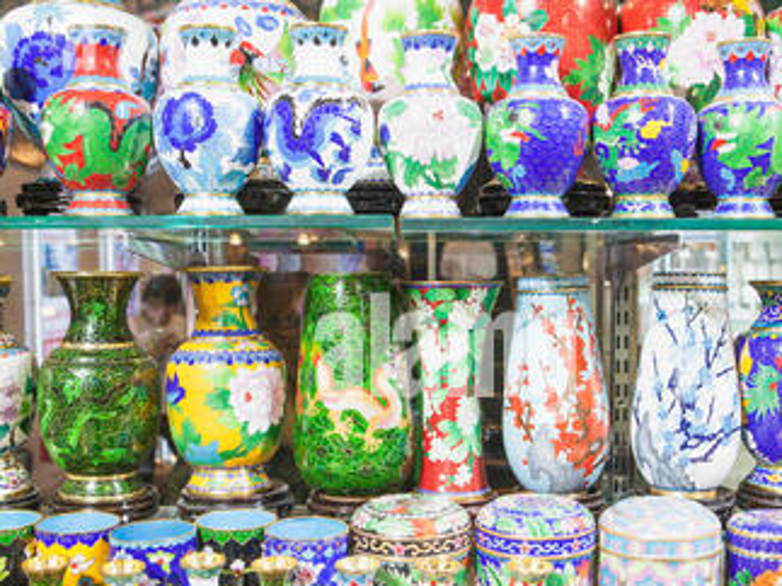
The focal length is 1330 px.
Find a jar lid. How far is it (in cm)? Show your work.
Pixel: (410, 516)
Opposite edges: (352, 516), (468, 516)
Size in the image = 468 − 352 = 116 px
Physical size ≈ 9.5 cm
Distance = focal length × physical size / size in the image = 1330 × 9.5 / 116 = 108.9 cm
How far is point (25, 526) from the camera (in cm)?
107.7
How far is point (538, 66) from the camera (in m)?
1.07
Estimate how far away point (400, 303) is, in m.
1.17
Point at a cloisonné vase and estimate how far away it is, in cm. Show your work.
Pixel: (100, 398)
Opposite edges: (95, 272), (105, 507)
Size in the image = √((105 − 95)² + (507 − 272)²) = 235 px
Physical size ≈ 19.8 cm
Distance = focal length × physical size / size in the image = 1330 × 19.8 / 235 = 112.1 cm
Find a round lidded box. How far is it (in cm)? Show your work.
Pixel: (659, 550)
Opposite edges: (601, 550), (722, 553)
Size in the image = √((722 − 601)² + (553 − 550)²) = 121 px
Physical size ≈ 9.7 cm
Distance = focal length × physical size / size in the image = 1330 × 9.7 / 121 = 106.6 cm
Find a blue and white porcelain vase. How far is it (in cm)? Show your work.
Pixel: (686, 388)
Opposite edges: (683, 495), (691, 272)
Size in the image = √((691 − 683)² + (495 − 272)²) = 223 px
Physical size ≈ 18.9 cm
Distance = focal length × physical size / size in the image = 1330 × 18.9 / 223 = 112.7 cm
